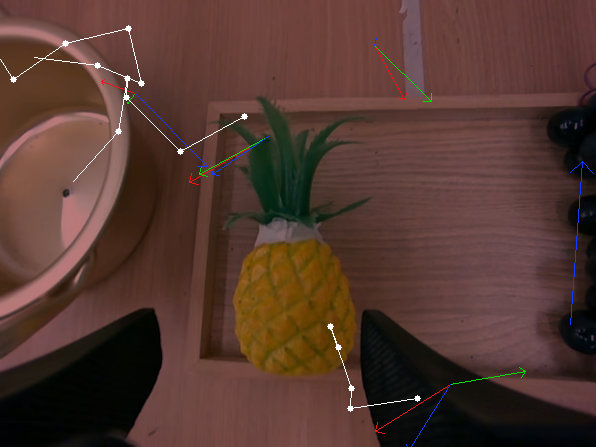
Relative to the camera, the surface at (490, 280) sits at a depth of twenty centimetres.
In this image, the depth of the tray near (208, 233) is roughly twenty-one centimetres.
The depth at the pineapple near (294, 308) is fifteen centimetres.
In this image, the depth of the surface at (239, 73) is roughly twenty-five centimetres.
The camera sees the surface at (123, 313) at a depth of twenty-three centimetres.
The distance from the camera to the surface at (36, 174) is twenty-five centimetres.
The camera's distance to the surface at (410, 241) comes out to twenty-one centimetres.
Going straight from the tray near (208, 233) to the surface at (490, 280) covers sixteen centimetres.
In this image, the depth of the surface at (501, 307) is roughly nineteen centimetres.
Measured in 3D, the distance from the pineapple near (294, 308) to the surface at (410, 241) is nine centimetres.
